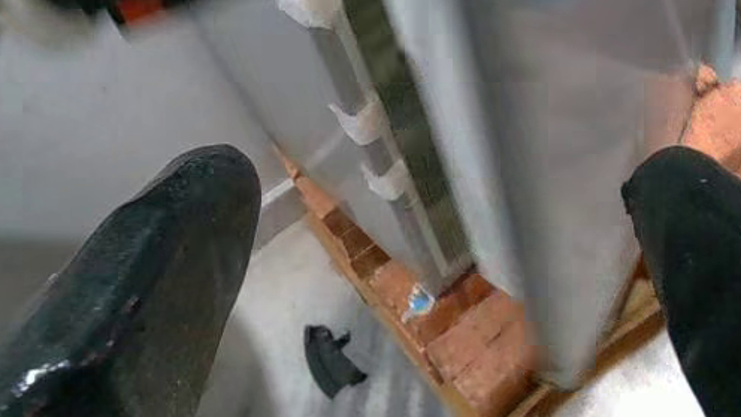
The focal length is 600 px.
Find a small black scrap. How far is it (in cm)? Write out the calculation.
Location: (327, 359)
Edge pixels: (319, 325), (344, 388)
Apparent size = sqrt((344 - 319)^2 + (388 - 325)^2) = 68 px
Actual size ≈ 10.1 cm
Distance = focal length * actual size / apparent size = 600 * 10.1 / 68 = 89.1 cm
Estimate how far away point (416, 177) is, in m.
0.493
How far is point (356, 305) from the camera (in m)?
0.953
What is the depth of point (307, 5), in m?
0.345
